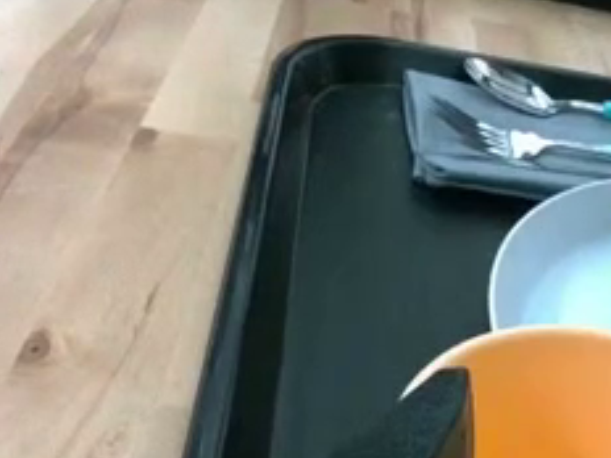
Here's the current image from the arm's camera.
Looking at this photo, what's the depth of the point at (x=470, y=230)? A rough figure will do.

39 centimeters

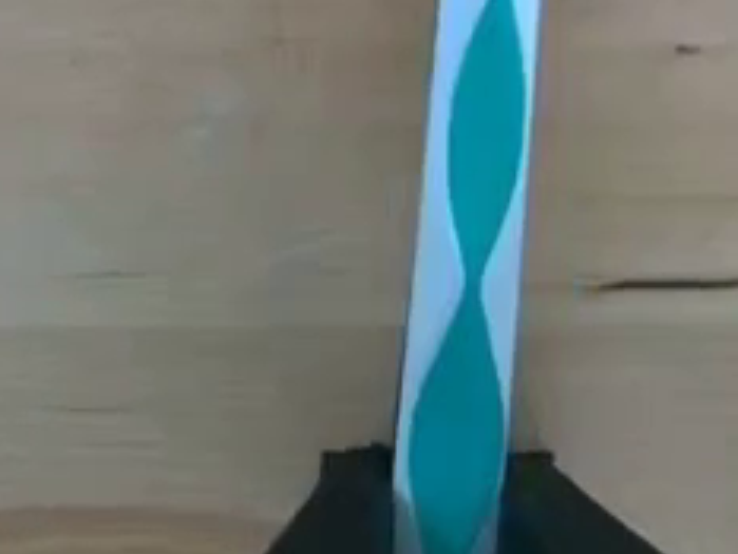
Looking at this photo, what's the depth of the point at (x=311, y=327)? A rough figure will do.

9 centimeters

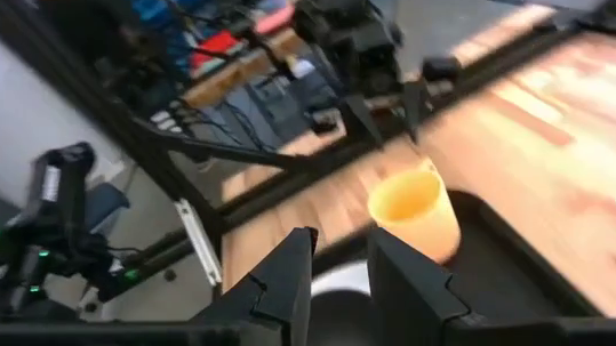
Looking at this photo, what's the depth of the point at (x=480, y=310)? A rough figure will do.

6 centimeters

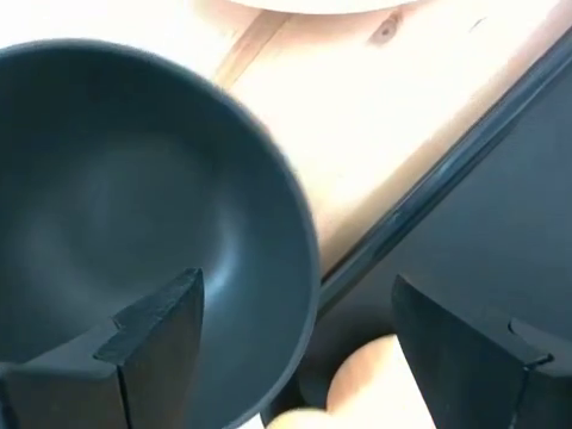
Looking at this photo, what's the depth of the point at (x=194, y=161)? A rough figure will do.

17 centimeters

